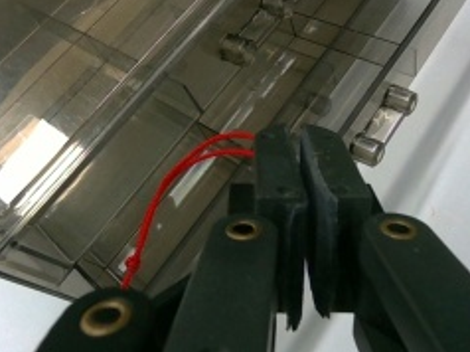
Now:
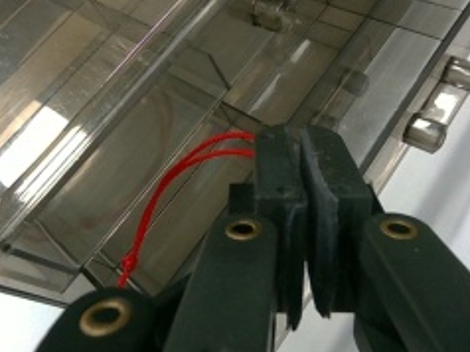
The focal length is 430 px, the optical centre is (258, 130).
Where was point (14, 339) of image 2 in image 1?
[15, 336]
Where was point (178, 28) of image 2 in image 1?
[156, 65]
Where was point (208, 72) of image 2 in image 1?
[183, 99]
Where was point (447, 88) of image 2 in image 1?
[386, 111]
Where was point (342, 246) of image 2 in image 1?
on the gripper
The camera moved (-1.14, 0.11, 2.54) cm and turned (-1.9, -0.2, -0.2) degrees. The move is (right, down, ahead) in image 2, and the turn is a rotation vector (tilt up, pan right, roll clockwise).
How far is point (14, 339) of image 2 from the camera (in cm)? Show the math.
Match in image 1: (15, 336)
Lens distortion: small
Without the rotation = (15, 336) rotated by (1.9, 0.2, 0.2) degrees = (20, 318)
Disparity in y = 318 − 339 = -21 px
Pixels from centre = 318 − 130 = 188 px
Depth = (focal length × move down − pixels from centre × move ahead) / disparity = (430 × 0.11 − 188 × 2.54) / (-21) = (47.3 − 477.52) / (-21) = -430.22 / (-21) = 20.5 cm
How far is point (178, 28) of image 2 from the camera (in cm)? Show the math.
Match in image 1: (156, 65)
Lens distortion: small
Without the rotation = (156, 65) rotated by (1.9, 0.2, 0.2) degrees = (157, 50)
Disparity in y = 50 − 28 = 22 px
Pixels from centre = 50 − 130 = -80 px
Depth = (focal length × move down − pixels from centre × move ahead) / disparity = (430 × 0.11 − (-80) × 2.54) / 22 = (47.3 − (-203.2)) / 22 = 250.5 / 22 = 11.4 cm
